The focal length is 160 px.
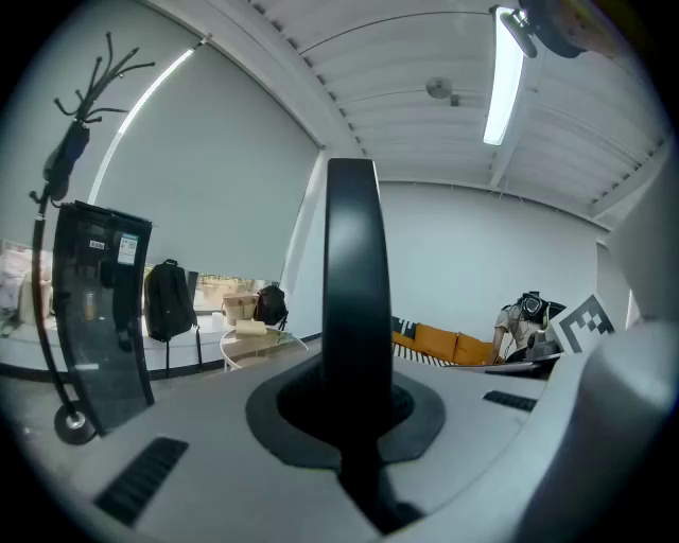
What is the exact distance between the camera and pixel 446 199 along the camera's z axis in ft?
7.13

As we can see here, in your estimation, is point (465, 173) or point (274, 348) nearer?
point (274, 348)

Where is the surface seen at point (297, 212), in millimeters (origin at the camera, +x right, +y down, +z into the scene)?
(-499, -694, 1857)

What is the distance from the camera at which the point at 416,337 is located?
192.7cm

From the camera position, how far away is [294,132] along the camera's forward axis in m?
1.45

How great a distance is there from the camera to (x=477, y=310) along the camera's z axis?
5.912 ft

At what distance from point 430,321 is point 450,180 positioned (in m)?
2.21

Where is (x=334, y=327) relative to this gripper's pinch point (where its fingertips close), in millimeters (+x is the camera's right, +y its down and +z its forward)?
(-10, -27, -40)

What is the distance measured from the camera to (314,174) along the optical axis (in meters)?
1.90

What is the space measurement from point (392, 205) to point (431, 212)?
65.6 centimetres

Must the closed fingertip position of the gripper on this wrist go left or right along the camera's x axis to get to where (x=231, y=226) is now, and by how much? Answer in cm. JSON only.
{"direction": "left", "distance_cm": 93.2}

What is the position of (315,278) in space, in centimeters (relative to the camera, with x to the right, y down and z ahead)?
(-30.5, 11.5, 209.5)

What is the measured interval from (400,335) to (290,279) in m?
1.65

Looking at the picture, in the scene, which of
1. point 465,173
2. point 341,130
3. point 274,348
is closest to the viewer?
point 274,348

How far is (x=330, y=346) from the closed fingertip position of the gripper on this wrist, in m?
0.05

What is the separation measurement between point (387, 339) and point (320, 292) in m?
2.26

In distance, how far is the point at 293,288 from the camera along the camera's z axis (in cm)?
177.5

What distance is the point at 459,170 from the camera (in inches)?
73.61

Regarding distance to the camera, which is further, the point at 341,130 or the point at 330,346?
the point at 341,130

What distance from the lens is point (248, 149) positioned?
1.12m

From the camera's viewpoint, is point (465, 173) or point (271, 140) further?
point (465, 173)

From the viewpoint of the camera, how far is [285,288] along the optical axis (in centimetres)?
182.6

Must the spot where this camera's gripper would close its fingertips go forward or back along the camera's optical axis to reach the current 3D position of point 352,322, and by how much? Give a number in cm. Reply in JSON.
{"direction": "back", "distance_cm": 4.0}

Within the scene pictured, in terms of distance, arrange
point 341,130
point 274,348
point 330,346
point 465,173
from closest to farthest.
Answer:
point 330,346, point 274,348, point 341,130, point 465,173

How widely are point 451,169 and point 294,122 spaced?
2.29m

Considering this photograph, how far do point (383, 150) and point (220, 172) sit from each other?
2.21 metres

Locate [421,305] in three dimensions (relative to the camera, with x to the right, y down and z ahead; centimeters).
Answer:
(120.0, 52.7, 215.1)
